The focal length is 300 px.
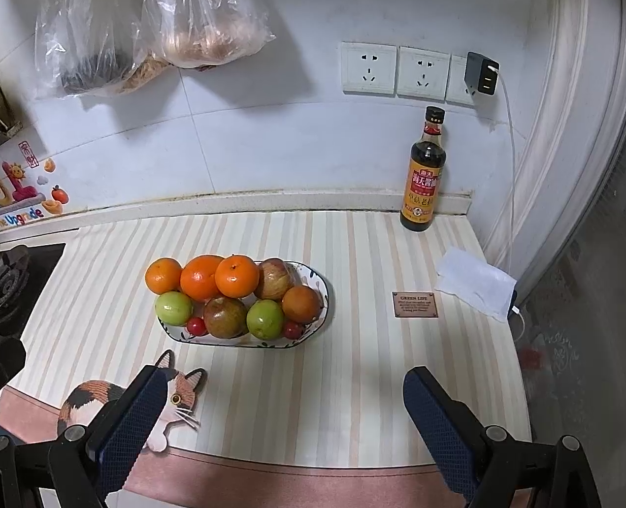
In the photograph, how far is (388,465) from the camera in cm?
31.2

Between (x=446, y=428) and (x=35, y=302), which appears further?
(x=35, y=302)

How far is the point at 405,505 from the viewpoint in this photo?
0.272 m

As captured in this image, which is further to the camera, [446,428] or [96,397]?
[96,397]

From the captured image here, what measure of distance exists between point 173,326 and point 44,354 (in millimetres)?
323

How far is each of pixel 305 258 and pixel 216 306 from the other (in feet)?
0.643

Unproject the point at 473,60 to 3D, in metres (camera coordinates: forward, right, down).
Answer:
(0.360, 0.258, -0.311)

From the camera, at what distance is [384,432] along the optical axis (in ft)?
1.127

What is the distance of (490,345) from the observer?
1.376ft

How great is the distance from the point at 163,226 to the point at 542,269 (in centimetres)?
82.2

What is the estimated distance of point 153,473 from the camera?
29.3 centimetres

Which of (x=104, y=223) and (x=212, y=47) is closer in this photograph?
(x=212, y=47)

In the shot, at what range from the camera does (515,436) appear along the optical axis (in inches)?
12.41

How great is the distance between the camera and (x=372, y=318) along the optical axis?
0.462 meters

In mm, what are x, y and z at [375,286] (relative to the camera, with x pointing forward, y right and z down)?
(503, 106, 54)

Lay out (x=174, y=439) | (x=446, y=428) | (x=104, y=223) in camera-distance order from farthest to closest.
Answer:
(x=104, y=223) → (x=174, y=439) → (x=446, y=428)

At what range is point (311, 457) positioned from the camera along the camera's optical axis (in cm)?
32.3

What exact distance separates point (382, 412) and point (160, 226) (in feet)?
1.924

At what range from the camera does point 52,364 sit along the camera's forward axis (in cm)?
39.3

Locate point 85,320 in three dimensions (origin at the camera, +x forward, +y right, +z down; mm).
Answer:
(462, -440, 121)

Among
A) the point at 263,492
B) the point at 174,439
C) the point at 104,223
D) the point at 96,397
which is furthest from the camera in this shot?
the point at 104,223

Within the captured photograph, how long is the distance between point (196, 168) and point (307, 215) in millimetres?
248

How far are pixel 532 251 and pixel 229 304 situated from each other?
0.586 m
